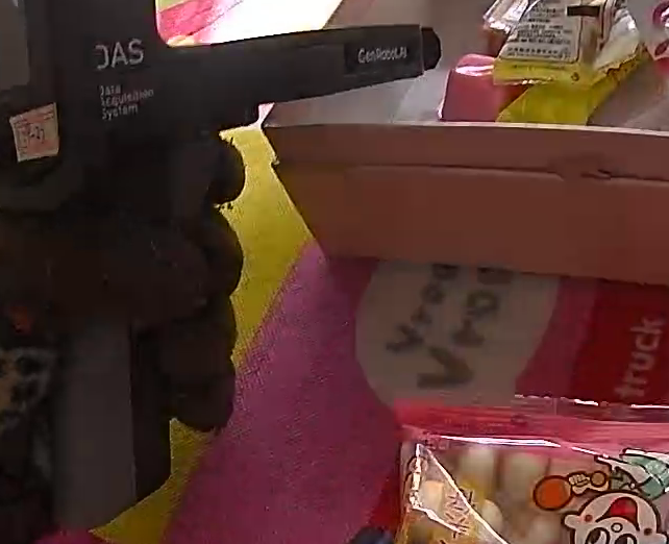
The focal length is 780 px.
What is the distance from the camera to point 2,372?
202 millimetres

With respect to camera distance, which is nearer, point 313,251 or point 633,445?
point 633,445

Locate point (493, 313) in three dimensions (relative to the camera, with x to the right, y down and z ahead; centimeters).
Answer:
(5.4, 1.4, 26.4)

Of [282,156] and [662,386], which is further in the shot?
[282,156]

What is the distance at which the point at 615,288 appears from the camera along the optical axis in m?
0.252

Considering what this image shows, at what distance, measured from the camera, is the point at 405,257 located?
28.9 cm

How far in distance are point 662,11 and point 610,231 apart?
8.8cm

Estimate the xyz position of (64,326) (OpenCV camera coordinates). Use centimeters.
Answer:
(-7.6, 1.3, 20.7)

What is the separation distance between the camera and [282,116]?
0.882 ft

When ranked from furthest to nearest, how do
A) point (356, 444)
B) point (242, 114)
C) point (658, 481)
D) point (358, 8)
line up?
point (358, 8), point (356, 444), point (242, 114), point (658, 481)

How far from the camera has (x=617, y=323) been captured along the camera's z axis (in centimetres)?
24.4

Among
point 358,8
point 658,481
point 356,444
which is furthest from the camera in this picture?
point 358,8

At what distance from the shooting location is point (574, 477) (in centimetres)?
11.8

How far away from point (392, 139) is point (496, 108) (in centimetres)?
8.5

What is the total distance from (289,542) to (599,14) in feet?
0.731

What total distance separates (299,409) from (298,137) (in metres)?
0.093

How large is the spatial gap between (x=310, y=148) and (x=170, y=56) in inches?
2.82

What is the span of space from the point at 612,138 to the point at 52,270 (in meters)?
0.156

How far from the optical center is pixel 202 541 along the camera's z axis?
0.834ft

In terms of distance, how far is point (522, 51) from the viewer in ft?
0.935

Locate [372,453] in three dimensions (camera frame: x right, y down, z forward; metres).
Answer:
(0.012, 0.059, 0.249)

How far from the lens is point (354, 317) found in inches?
11.20

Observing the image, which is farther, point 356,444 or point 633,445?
point 356,444
